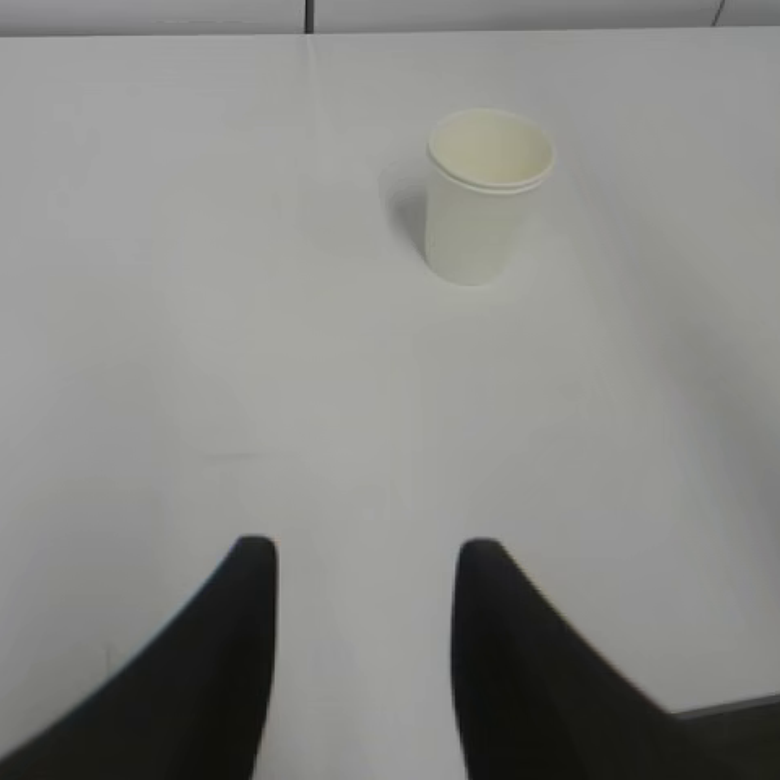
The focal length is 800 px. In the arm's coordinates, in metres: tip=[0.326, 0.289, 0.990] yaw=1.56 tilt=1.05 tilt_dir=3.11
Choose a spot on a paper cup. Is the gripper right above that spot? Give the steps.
Paper cup: pixel (491, 155)
Where the gripper would land: below the image
Error right in the image ≈ 0.080 m
Error up in the image ≈ 0.355 m
Image right, in the arm's axes = (cos(yaw), sin(yaw)) = (cos(1.56), sin(1.56)) = (0.011, 1.000)
Image up, in the arm's axes = (-sin(yaw), cos(yaw)) = (-1.000, 0.011)
Move = error right × image right + error up × image up = 0.080 × (0.011, 1.000) + 0.355 × (-1.000, 0.011) = (-0.354, 0.084) m
New position = tip + move = (0.326, 0.289) + (-0.354, 0.084) = (-0.028, 0.373) m
Distance to move = √((-0.354)² + 0.084²) = 0.364 m
Lined up (within 0.02 m)? 0.364 ≥ 0.02, so no
